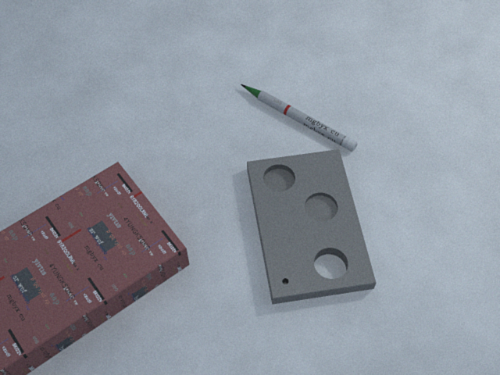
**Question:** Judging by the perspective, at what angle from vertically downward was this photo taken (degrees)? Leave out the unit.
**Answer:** 31

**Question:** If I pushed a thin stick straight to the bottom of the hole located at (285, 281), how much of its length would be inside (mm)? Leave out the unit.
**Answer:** 9

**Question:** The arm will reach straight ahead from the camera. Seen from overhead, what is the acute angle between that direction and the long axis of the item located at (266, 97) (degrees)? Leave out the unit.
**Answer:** 55

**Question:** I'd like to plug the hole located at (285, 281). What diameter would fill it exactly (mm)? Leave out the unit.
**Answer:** 5

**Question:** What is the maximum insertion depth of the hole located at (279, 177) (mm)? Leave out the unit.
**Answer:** 7

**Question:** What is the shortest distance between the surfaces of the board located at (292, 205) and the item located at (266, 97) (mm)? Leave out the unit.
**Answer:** 9

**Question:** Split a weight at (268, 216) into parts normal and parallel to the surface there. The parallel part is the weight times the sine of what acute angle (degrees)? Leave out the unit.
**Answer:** 0

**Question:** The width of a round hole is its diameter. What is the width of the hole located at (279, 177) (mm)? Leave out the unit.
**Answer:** 28

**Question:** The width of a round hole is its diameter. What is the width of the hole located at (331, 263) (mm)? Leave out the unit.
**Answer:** 27

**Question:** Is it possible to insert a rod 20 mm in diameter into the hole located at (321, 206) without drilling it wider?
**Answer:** Yes

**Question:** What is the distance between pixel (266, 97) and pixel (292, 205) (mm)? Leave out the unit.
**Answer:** 120

